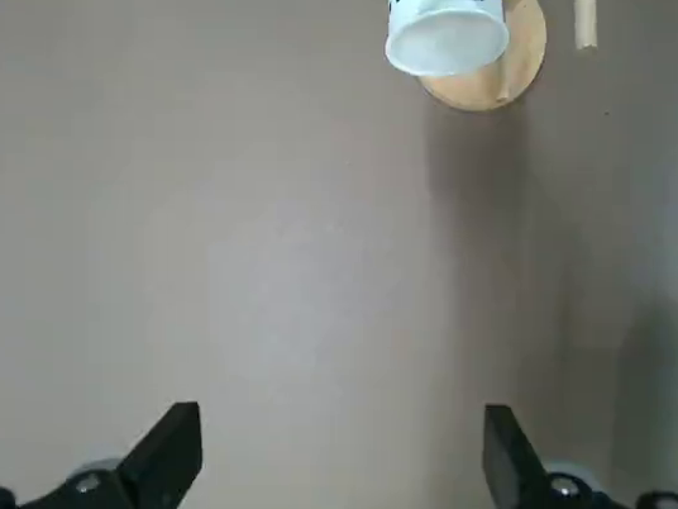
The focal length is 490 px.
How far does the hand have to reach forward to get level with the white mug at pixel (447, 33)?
About 23.8 cm
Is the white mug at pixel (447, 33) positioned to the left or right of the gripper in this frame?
Right
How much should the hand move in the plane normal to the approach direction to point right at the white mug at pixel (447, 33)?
Right 6.1 cm and up 18.7 cm
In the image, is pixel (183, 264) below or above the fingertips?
Above
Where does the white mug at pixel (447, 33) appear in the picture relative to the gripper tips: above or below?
Above
